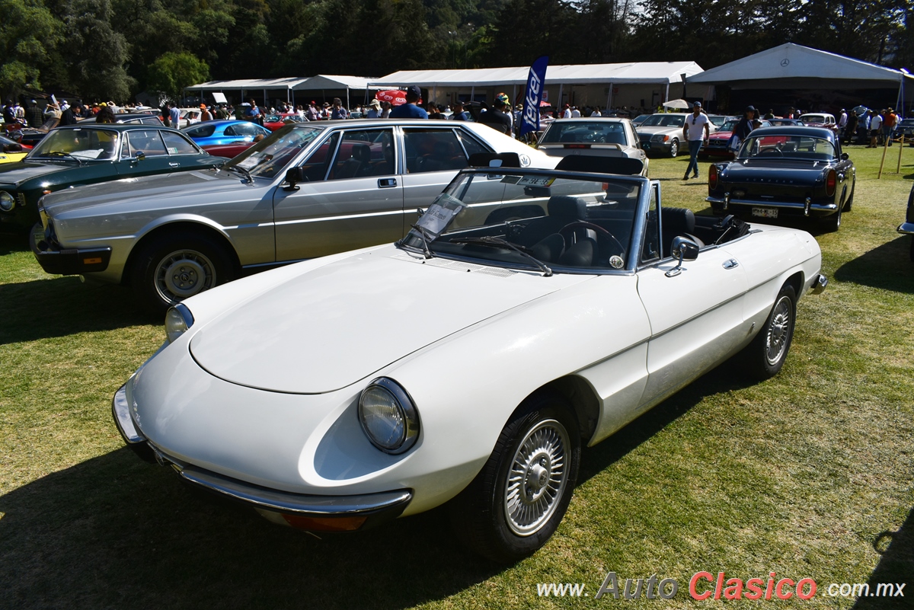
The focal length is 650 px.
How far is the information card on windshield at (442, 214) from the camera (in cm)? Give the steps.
Edge pixels: (455, 197), (423, 232)
Physical span: about 27.4 cm
Span in pixels = sqrt((455 - 423)^2 + (232 - 197)^2) = 47 px
Distance = focal length * physical span / span in pixels = 650 * 27.4 / 47 = 378.9 cm
